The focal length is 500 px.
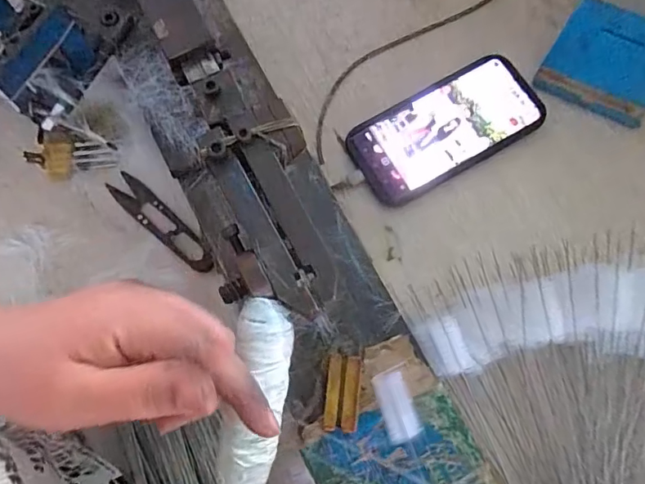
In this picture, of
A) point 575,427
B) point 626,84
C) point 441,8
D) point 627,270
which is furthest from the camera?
point 441,8

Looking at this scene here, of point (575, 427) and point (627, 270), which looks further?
point (575, 427)

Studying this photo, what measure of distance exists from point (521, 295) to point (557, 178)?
135 millimetres

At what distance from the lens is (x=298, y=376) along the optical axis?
0.349 meters

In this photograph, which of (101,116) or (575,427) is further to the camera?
(101,116)

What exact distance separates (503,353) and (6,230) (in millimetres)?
415

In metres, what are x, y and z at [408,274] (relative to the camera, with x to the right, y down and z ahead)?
(0.071, 0.027, 0.411)

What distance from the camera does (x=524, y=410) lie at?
370mm

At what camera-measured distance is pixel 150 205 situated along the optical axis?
1.384 ft

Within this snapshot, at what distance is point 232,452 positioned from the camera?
23.9 centimetres

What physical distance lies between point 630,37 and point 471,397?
0.320 metres

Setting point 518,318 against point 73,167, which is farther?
point 73,167

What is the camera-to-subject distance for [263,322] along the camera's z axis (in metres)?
0.247

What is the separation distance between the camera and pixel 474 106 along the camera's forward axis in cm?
43.7

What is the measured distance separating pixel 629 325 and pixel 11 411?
1.144 feet

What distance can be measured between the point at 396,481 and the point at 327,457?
4.8 cm

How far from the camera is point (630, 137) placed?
1.427ft

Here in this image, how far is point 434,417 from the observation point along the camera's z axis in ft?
1.106

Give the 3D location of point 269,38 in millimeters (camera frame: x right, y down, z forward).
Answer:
(-51, -193, 472)

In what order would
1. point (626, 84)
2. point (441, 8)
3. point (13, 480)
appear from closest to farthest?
point (13, 480) < point (626, 84) < point (441, 8)

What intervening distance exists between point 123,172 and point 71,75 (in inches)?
3.38

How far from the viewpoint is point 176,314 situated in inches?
8.10

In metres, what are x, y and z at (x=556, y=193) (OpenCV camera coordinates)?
(0.202, -0.042, 0.427)
